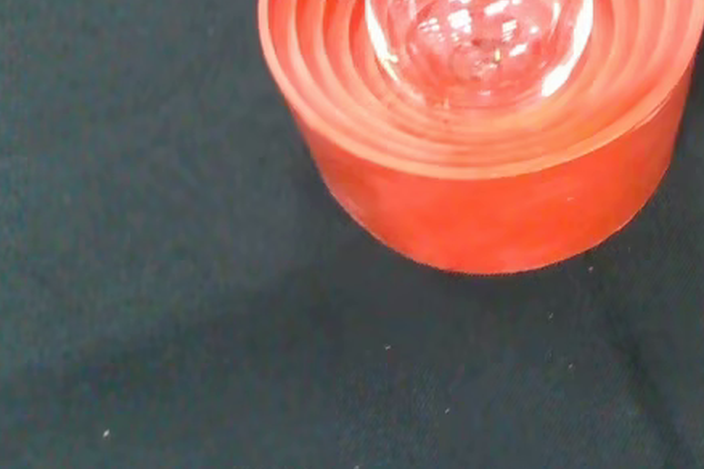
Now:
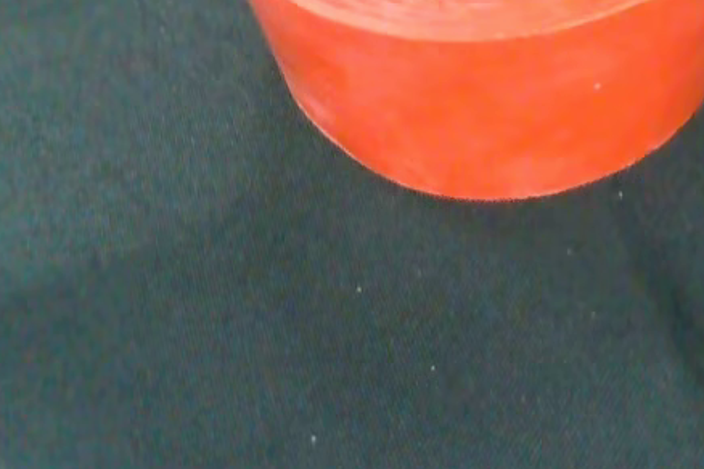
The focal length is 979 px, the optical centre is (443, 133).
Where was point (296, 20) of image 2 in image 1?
[341, 153]
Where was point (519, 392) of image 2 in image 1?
[514, 429]
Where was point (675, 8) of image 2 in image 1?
[628, 145]
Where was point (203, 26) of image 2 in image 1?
[251, 124]
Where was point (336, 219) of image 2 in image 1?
[367, 290]
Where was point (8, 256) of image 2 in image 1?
[107, 322]
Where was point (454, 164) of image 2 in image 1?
[460, 251]
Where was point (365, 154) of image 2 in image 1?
[389, 239]
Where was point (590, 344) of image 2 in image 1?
[568, 391]
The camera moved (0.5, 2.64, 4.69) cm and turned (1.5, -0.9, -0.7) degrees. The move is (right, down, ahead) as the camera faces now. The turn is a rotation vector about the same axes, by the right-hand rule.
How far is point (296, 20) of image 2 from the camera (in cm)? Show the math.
In image 1: (341, 153)
Lens distortion: small
With the camera's turn undone = (341, 153) rotated by (-1.5, 0.9, 0.7) degrees = (356, 177)
Disparity in y = 177 - 20 = 157 px
Pixels from centre = 177 - 133 = 44 px
Depth = (focal length · move down - pixels from centre · move ahead) / disparity = (979 · 2.64 - 44 · 4.69) / 157 = (2584.56 - 206.36) / 157 = 2378.2 / 157 = 15.1 cm
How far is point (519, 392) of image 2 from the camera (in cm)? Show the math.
In image 1: (514, 429)
Lens distortion: small
With the camera's turn undone = (514, 429) rotated by (-1.5, 0.9, 0.7) degrees = (526, 459)
Disparity in y = 459 - 392 = 67 px
Pixels from centre = 459 - 133 = 326 px
Depth = (focal length · move down - pixels from centre · move ahead) / disparity = (979 · 2.64 - 326 · 4.69) / 67 = (2584.56 - 1528.94) / 67 = 1055.62 / 67 = 15.8 cm
